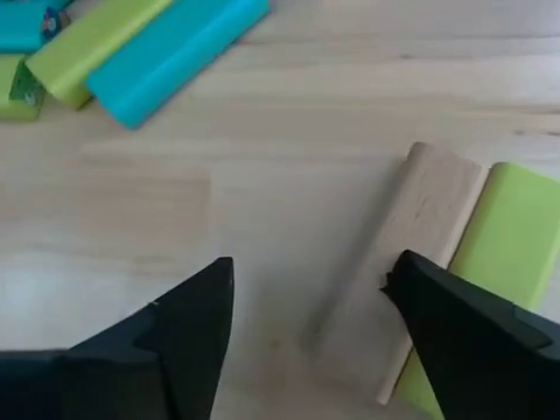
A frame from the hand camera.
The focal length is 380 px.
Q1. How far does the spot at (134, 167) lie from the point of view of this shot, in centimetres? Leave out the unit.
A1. 14.0

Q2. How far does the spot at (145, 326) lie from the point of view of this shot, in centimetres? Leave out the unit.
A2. 6.5

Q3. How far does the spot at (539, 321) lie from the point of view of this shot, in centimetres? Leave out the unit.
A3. 6.6

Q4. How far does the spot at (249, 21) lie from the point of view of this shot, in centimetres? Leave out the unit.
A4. 14.4

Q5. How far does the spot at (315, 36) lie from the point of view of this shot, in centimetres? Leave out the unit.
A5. 14.2

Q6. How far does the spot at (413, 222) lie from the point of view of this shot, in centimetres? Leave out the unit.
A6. 10.9

